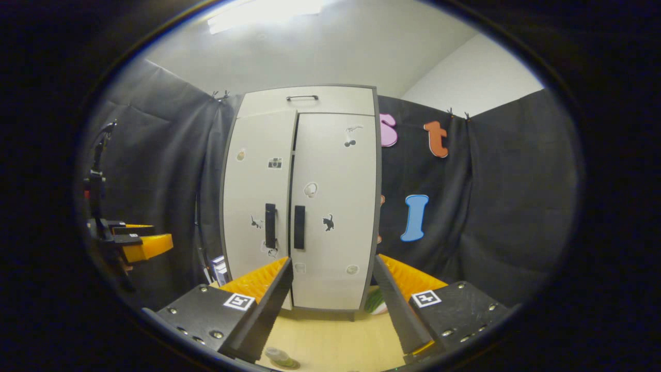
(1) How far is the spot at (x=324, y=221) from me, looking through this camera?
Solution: Roughly 49.2 centimeters.
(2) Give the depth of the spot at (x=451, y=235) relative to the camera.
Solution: Roughly 86.0 centimeters.
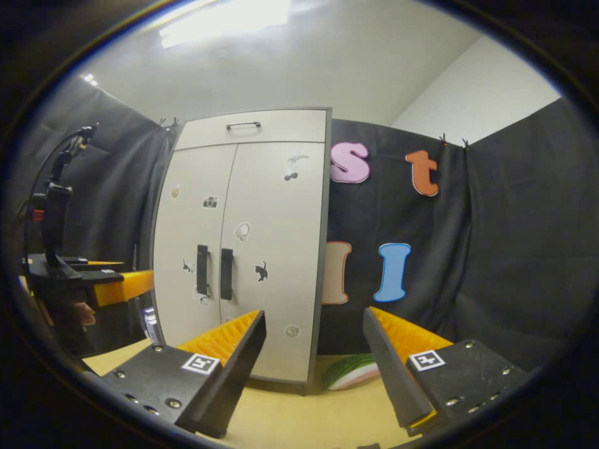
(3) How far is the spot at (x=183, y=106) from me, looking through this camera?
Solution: Roughly 172.0 centimeters.
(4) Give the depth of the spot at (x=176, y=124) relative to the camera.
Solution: Roughly 95.1 centimeters.
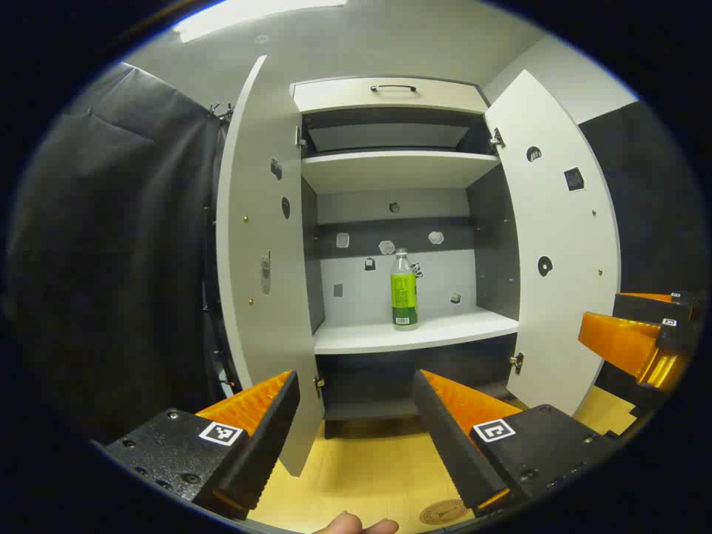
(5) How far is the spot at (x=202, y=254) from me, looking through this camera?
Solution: Roughly 70.1 centimeters.
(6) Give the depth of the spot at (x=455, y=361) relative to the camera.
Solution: Roughly 63.7 centimeters.
